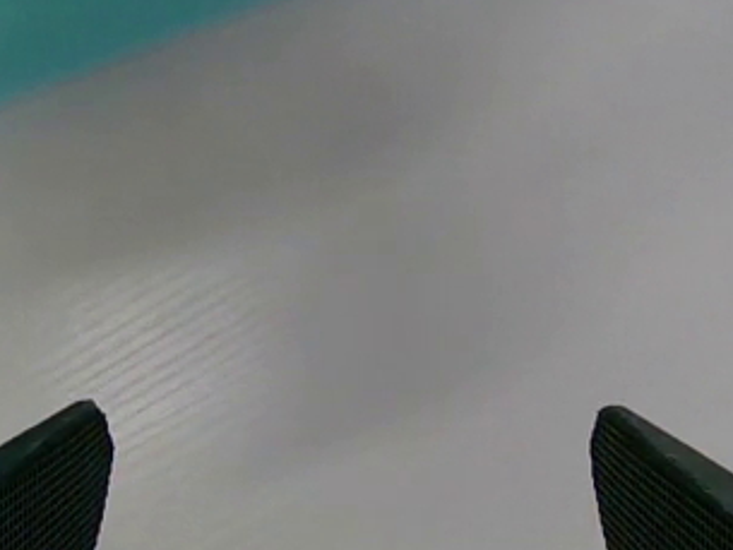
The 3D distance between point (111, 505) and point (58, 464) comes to 4.1 in.
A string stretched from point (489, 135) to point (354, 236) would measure 1.6 in.
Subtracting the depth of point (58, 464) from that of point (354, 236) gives 3.7 in.
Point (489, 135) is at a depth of 8.8 in.
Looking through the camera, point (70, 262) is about 8.0 in away.
